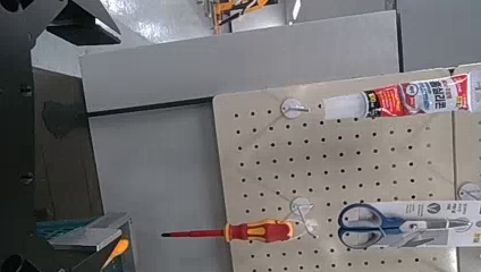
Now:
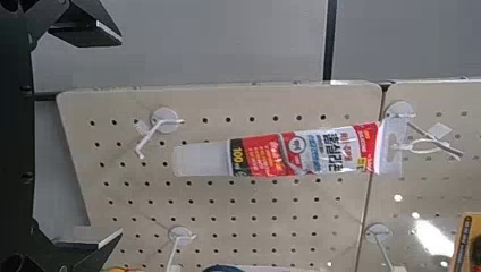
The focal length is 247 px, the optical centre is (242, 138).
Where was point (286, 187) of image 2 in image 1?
[385, 155]
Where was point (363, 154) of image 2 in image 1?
[459, 94]
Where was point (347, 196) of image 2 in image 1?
[437, 160]
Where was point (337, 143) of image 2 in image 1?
[440, 86]
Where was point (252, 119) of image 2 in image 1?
hidden
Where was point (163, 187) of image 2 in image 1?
[287, 163]
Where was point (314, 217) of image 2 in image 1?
[411, 180]
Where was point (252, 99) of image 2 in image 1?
[354, 87]
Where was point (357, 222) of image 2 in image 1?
[450, 183]
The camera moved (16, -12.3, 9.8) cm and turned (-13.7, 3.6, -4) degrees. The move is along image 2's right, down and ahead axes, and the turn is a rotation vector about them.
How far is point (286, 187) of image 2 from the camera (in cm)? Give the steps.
In image 1: (385, 155)
Lens distortion: small
Corrected for the turn = (385, 155) rotated by (13.7, -3.6, 4) degrees = (366, 105)
Disparity in y = 105 - 187 = -82 px
Pixels from centre = 105 - 138 = -33 px
Depth = (focal length × move down - pixels from centre × move ahead) / disparity = (247 × (-12.3) - (-33) × 9.8) / (-82) = (-3038.1 - (-323.4)) / (-82) = -2714.7 / (-82) = 33.1 cm
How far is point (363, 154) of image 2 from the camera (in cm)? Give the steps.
In image 1: (459, 94)
Lens distortion: small
Corrected for the turn = (459, 94) rotated by (13.7, -3.6, 4) degrees = (450, 49)
Disparity in y = 49 - 154 = -105 px
Pixels from centre = 49 - 138 = -89 px
Depth = (focal length × move down - pixels from centre × move ahead) / disparity = (247 × (-12.3) - (-89) × 9.8) / (-105) = (-3038.1 - (-872.2)) / (-105) = -2165.9 / (-105) = 20.6 cm
